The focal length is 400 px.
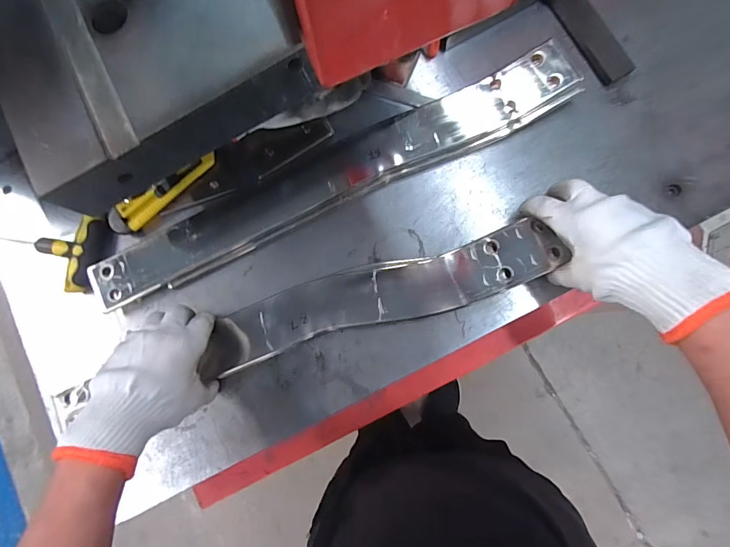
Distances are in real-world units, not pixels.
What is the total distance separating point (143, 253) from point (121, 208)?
2.45 inches

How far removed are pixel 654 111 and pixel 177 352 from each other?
21.67 inches

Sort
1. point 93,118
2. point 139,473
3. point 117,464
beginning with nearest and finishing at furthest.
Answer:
point 117,464
point 93,118
point 139,473

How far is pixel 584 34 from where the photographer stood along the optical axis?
1.467ft

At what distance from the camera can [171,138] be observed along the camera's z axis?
1.163ft

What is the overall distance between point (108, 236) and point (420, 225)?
36.7cm

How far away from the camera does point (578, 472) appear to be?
4.038 feet

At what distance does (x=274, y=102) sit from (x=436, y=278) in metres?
0.230

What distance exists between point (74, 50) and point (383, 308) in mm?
371

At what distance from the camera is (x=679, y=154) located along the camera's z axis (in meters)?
0.422

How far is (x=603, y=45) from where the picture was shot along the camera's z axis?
0.442 metres

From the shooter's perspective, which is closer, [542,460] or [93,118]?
[93,118]

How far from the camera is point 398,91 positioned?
1.498 feet

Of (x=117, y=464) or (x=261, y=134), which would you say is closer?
(x=117, y=464)

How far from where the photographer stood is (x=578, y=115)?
43.6 centimetres

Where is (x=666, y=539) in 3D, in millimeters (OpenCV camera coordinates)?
(908, 804, 1192)

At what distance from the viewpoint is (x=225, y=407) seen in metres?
0.436

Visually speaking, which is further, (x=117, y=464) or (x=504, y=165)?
(x=504, y=165)

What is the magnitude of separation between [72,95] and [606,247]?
46.7 centimetres

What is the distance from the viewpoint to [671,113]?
17.02 inches

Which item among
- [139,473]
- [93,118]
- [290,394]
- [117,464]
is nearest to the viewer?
[117,464]

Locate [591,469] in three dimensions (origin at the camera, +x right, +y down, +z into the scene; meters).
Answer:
(0.700, 0.606, 1.222)

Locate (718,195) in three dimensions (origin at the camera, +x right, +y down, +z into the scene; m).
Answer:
(0.368, -0.082, 0.412)
